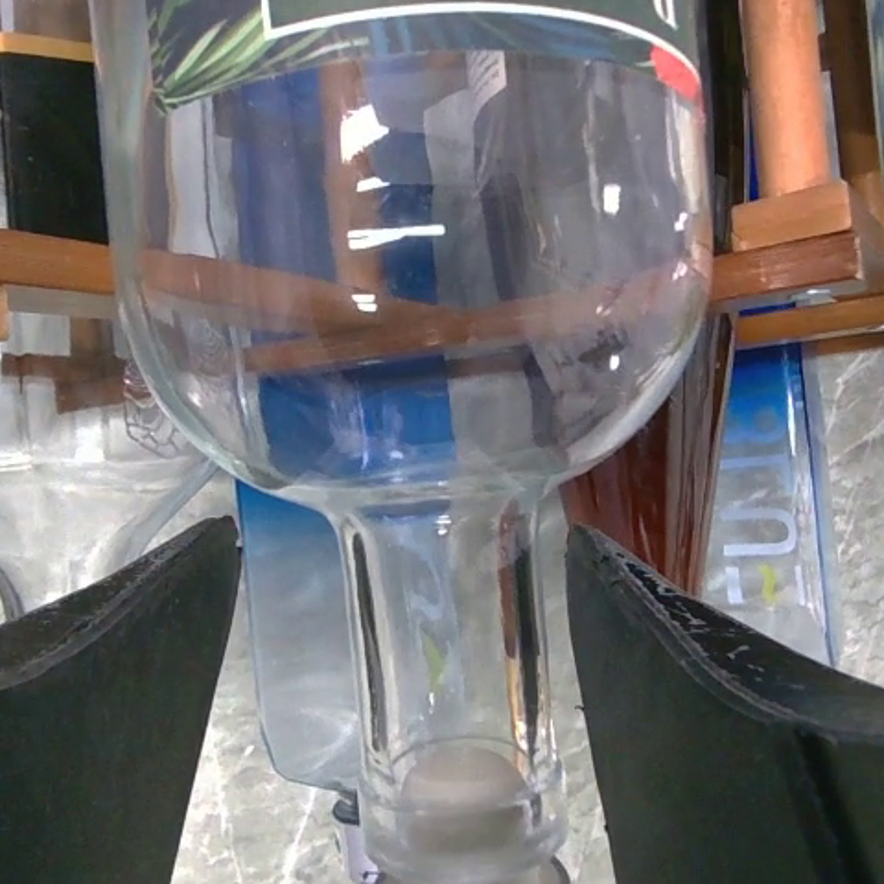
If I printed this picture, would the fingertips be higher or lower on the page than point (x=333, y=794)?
In the picture, the fingertips appear higher than point (x=333, y=794).
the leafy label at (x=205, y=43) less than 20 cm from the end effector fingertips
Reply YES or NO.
YES
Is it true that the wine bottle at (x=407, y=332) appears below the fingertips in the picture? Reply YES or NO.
NO.
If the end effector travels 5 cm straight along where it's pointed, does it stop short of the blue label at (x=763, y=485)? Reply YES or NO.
YES
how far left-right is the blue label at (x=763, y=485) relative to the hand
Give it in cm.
For the blue label at (x=763, y=485): 14.5 cm to the right.
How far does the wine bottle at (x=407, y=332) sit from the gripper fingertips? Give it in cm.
roughly 6.0 cm
